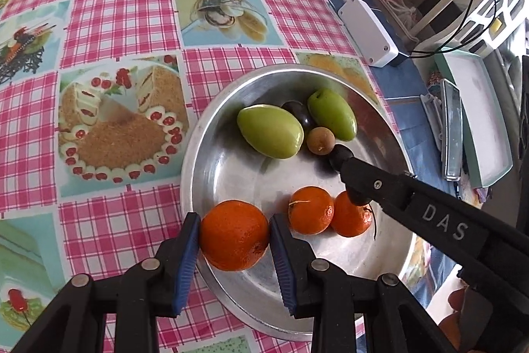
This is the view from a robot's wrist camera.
1. With equal real widths, which would appear wider in the image: the orange tangerine at pixel (234, 240) or the small brown fruit at pixel (321, 140)? Format: JSON
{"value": "the orange tangerine"}
2. Ranking the objects by how close they appear to the image's bottom edge, closest first, does the orange tangerine at pixel (234, 240) rank above the small brown fruit at pixel (321, 140)? Format: JSON
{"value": "yes"}
3. If a sideways scanning beam hits the orange tangerine at pixel (234, 240) after the small brown fruit at pixel (321, 140), is it travelling toward the left or right? Format: JSON
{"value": "left"}
